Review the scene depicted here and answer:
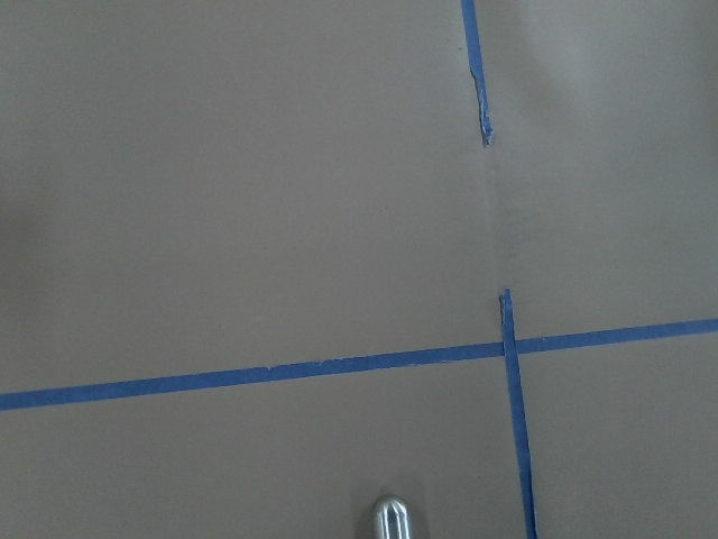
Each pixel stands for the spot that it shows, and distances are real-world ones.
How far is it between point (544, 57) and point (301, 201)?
21.6cm

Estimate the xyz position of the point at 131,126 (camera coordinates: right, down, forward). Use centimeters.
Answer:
(-15.1, -9.7, 34.6)

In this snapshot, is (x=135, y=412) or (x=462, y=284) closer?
(x=135, y=412)

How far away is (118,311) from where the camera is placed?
0.332 meters

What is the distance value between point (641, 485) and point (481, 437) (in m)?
0.123

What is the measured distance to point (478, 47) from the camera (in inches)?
15.28

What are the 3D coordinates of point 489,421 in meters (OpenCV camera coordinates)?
(0.089, 0.102, 0.358)

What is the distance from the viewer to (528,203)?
380 mm

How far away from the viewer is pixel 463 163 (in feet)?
1.235

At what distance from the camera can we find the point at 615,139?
395mm

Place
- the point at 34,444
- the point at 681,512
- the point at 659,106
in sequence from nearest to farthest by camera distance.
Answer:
the point at 34,444, the point at 681,512, the point at 659,106

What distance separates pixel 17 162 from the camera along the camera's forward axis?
333mm

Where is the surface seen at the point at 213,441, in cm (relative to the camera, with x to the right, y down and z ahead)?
(-9.2, 10.7, 33.1)

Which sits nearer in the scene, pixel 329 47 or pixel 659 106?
pixel 329 47

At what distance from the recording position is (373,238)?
361mm

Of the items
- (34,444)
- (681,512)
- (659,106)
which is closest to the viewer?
(34,444)

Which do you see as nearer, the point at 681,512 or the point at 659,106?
the point at 681,512

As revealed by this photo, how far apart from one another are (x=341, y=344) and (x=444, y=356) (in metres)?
0.072

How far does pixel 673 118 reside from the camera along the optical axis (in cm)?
40.4

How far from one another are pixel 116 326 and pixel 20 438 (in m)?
0.086

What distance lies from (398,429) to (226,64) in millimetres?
275

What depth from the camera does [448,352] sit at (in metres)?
0.359

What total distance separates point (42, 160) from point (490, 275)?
308mm
